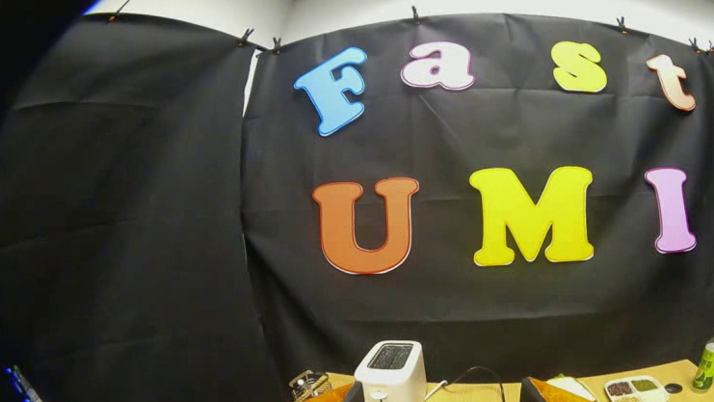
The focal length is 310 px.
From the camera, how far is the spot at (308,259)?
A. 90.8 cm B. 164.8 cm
A. 90.8 cm
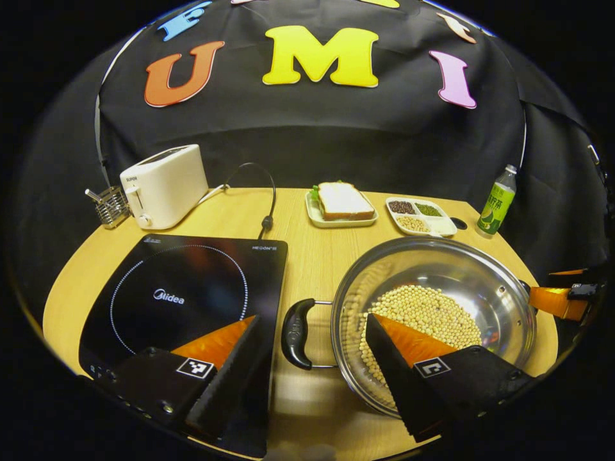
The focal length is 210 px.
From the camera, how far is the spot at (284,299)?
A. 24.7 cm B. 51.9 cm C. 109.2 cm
A. 24.7 cm
